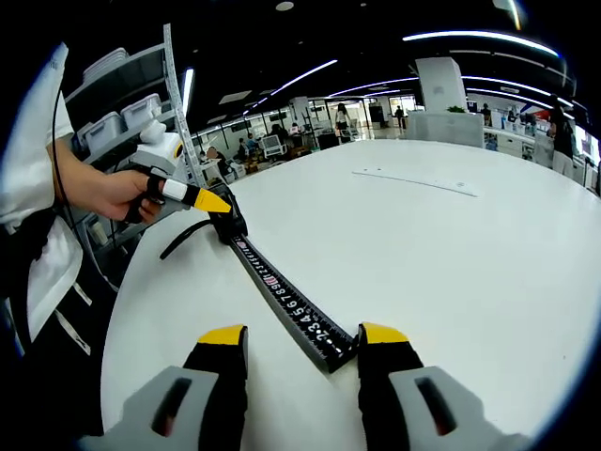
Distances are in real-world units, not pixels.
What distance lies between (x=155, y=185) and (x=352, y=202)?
0.973ft

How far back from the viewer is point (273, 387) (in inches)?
3.87

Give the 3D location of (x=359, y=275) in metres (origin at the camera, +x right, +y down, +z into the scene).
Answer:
(0.049, 0.039, 0.171)

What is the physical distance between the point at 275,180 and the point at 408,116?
83.0 centimetres

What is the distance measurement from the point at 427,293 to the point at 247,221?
0.297 m

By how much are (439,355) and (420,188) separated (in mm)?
289

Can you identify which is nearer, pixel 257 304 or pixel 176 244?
pixel 257 304

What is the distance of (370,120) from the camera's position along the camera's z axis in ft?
16.052

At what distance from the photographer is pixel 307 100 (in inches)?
193.11

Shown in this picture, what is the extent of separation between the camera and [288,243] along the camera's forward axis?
245 millimetres

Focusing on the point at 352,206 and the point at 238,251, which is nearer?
the point at 238,251

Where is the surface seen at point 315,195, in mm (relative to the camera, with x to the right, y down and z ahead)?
(20, -68, 373)

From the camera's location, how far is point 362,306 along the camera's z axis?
14.1 centimetres

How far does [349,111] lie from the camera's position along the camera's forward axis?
4927 mm

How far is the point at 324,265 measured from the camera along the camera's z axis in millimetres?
195

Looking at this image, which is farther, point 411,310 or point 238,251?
point 238,251

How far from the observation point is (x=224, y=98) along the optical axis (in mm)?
4049

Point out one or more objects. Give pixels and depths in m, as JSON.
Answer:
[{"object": "blade", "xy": [331, 352], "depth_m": 0.102}]
